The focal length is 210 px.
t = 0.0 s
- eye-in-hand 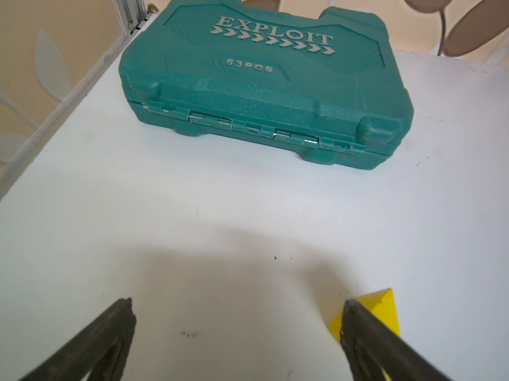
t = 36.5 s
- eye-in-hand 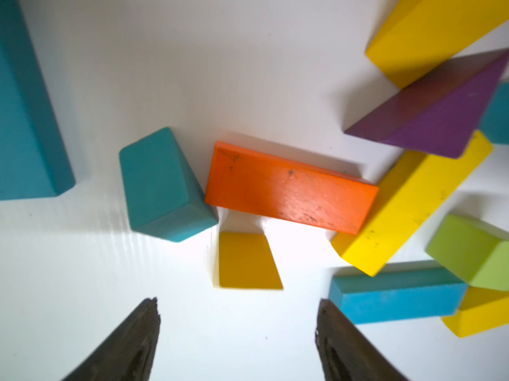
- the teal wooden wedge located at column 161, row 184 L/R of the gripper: left
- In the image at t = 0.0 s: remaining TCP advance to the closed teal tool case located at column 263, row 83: 0.124 m
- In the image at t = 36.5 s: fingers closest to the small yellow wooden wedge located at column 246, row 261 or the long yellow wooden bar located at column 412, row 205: the small yellow wooden wedge
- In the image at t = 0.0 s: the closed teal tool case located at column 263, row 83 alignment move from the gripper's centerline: right: 0.020 m / up: 0.083 m
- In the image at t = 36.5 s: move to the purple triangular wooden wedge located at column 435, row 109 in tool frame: right: 0.080 m / up: 0.076 m / forward: 0.028 m
